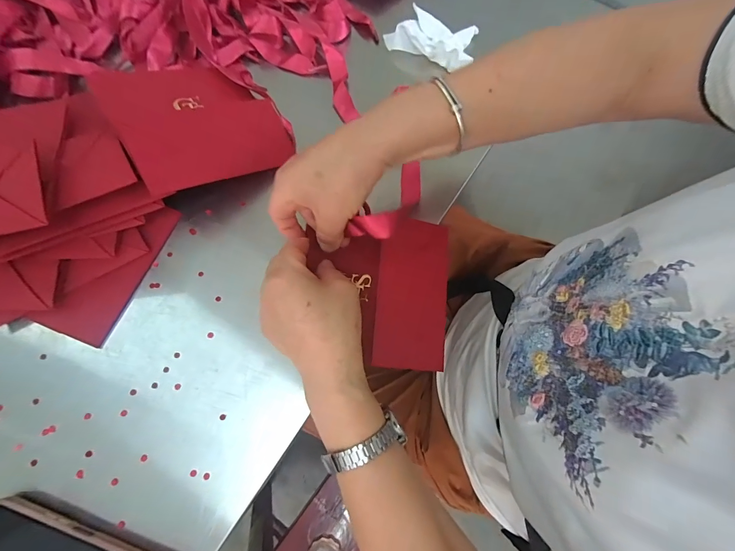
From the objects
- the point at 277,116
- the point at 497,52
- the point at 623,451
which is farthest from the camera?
the point at 277,116

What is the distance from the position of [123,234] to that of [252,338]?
150 mm

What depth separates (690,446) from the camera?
15.1 cm

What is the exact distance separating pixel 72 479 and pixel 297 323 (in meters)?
0.23

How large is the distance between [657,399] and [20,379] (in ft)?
1.53

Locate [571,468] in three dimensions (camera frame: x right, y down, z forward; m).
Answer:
(0.120, 0.114, 0.193)

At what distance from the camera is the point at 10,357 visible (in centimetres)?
28.5

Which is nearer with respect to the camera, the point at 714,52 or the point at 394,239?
the point at 714,52

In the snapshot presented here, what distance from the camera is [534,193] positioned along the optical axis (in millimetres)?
1281

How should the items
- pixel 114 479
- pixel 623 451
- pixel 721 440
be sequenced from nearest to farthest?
1. pixel 721 440
2. pixel 623 451
3. pixel 114 479

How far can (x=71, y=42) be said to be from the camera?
0.35 metres

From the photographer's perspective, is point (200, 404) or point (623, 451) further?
point (200, 404)

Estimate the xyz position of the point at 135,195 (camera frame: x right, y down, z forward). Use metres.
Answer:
(-0.197, -0.068, 0.279)

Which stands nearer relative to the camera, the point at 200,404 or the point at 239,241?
the point at 200,404

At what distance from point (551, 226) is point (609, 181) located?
23.8cm

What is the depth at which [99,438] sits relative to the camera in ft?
0.89

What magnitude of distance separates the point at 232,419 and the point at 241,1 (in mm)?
459

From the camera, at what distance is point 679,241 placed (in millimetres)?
186

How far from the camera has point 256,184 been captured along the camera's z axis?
33.1cm

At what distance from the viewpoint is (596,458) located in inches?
7.17

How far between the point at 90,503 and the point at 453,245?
48.5 cm

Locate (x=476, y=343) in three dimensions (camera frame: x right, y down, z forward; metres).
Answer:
(0.122, 0.077, 0.368)

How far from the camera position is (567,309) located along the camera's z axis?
0.848 feet
